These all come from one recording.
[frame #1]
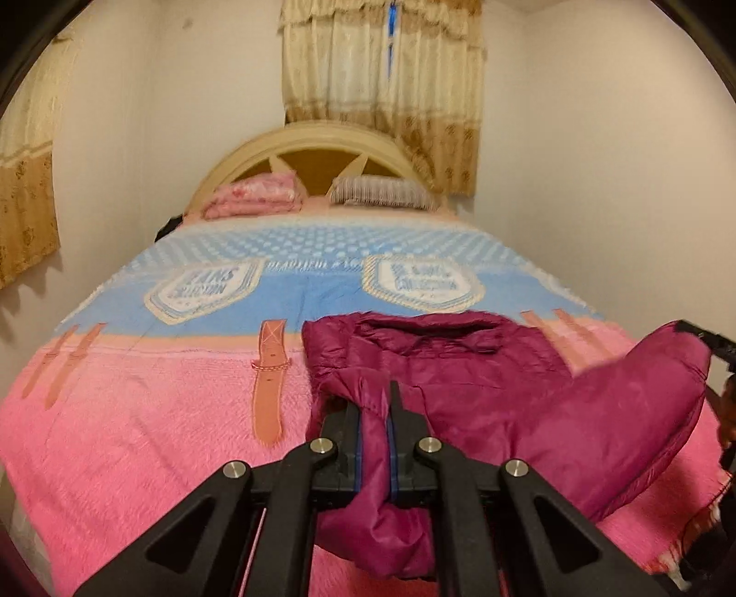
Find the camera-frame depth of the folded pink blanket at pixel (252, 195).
Roughly 4.4 ft

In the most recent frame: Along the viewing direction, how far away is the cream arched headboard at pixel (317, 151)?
Roughly 5.4 ft

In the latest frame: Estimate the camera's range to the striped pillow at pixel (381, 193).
Roughly 5.1 ft

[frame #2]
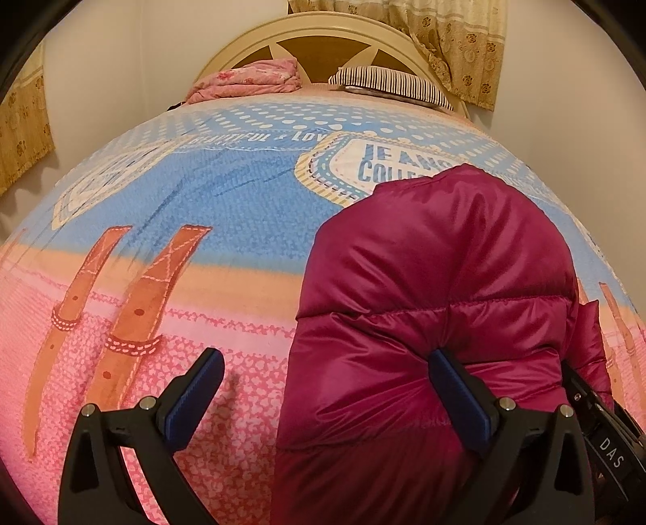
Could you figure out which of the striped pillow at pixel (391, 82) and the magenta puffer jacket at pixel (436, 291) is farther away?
The striped pillow

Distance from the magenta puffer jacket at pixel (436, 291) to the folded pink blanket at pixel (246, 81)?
Roughly 4.3 ft

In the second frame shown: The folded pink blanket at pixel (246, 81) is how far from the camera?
Roughly 2.9 ft

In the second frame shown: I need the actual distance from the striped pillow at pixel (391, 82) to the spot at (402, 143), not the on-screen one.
Roughly 2.9 ft

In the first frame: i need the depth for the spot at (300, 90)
Roughly 4.6 ft

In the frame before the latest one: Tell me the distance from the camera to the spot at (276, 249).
Roughly 2.9 ft

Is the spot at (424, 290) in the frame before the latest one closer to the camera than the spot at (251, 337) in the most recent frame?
Nope

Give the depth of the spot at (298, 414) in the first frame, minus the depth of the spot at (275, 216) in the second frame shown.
0.4 ft

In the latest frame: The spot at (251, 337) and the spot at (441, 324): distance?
Roughly 0.4 ft

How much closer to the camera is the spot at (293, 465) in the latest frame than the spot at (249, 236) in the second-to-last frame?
3.0 ft

